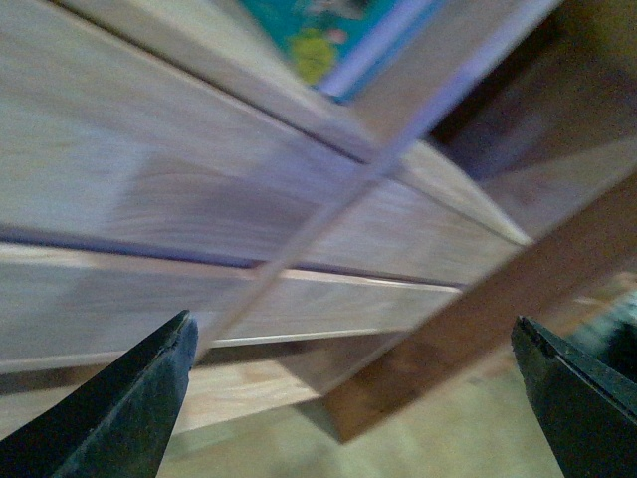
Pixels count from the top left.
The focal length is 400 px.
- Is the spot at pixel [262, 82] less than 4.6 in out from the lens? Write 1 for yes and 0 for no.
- 0
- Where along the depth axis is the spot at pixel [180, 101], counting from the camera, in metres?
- Approximately 0.215 m.
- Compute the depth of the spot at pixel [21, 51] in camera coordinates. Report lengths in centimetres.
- Roughly 16.5 cm.
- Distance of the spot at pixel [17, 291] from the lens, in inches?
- About 10.6 in from the camera.
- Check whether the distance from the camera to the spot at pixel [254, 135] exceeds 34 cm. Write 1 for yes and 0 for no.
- 0
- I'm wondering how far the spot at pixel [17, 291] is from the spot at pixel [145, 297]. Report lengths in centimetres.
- About 9.4 cm apart.
